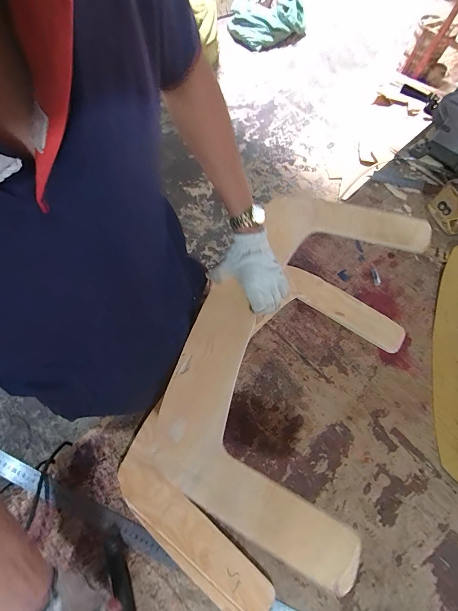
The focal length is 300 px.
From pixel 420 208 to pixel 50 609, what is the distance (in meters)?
1.052

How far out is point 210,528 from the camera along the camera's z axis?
19.76 inches

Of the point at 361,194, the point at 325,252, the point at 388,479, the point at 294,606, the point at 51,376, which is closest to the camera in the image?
the point at 51,376

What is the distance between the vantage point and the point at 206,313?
0.550m

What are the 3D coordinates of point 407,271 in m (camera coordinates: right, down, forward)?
(0.441, -0.083, 0.743)

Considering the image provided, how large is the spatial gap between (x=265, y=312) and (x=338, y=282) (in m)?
0.272

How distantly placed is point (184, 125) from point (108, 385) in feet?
1.331

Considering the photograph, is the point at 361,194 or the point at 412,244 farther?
the point at 361,194

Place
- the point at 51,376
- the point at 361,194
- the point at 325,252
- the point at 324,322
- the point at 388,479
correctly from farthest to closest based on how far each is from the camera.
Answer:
the point at 361,194
the point at 325,252
the point at 324,322
the point at 388,479
the point at 51,376

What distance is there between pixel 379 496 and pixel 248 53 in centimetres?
283.2

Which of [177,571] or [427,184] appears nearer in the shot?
[177,571]

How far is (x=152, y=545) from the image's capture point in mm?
488

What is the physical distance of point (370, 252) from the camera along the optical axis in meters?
0.757

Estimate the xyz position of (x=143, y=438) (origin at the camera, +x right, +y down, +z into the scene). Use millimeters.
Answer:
(-155, 241, 546)

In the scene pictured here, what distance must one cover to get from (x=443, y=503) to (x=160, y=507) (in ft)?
1.645

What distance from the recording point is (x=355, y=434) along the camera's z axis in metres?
0.584

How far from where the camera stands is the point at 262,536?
406 millimetres

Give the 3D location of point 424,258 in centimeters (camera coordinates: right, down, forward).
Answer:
(49.0, -11.9, 75.6)

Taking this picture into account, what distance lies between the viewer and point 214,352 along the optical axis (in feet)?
1.740

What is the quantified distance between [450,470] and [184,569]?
50.6 centimetres

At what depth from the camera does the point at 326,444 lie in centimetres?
57.4

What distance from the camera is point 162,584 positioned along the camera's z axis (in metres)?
0.472
